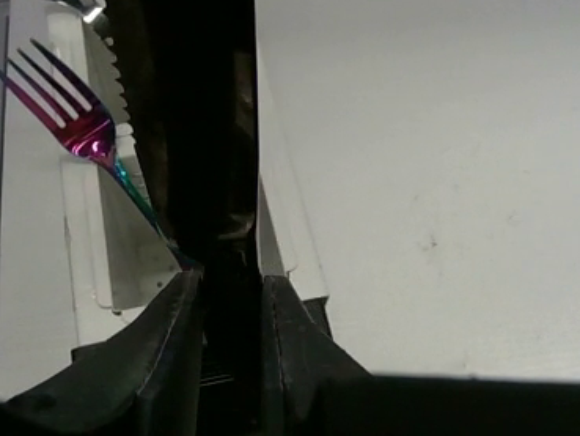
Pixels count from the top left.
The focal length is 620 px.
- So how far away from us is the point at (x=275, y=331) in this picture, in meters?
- 0.104 m
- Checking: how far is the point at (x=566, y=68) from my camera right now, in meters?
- 0.493 m
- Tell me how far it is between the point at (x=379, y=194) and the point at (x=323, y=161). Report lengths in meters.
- 0.046 m
